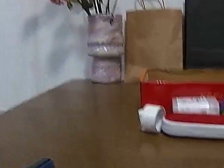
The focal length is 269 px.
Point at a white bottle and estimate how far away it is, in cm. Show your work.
Position in the image: (195, 105)
Opposite edges: (172, 104), (218, 105)
Apparent span = √((218 - 172)² + (105 - 104)²) = 46 px
Physical span ≈ 8.5 cm
Depth = focal length · physical span / apparent span = 269 · 8.5 / 46 = 49.7 cm
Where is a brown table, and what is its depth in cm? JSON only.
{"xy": [89, 142], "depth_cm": 40.7}
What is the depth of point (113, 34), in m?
0.896
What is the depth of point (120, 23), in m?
0.915
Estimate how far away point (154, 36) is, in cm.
93.1
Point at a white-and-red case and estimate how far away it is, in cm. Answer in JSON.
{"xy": [202, 126], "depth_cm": 40.5}
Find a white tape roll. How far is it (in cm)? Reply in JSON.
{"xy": [151, 119], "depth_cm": 42.6}
